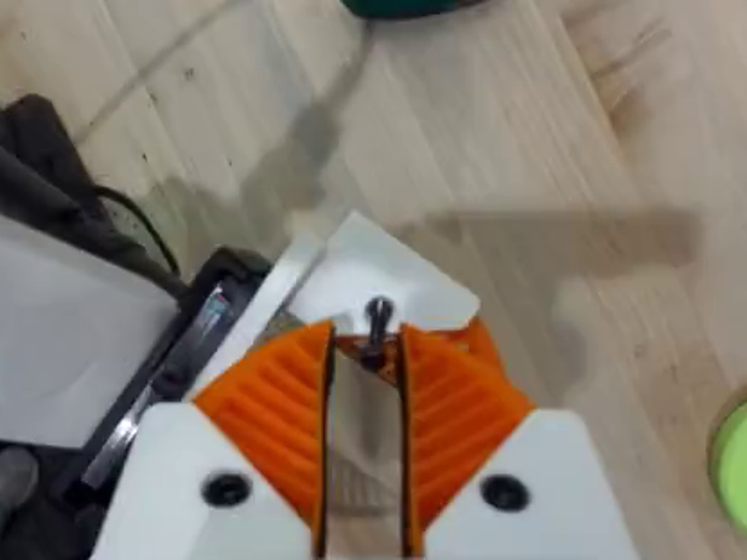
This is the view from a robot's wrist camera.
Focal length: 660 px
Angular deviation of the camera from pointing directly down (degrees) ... 9
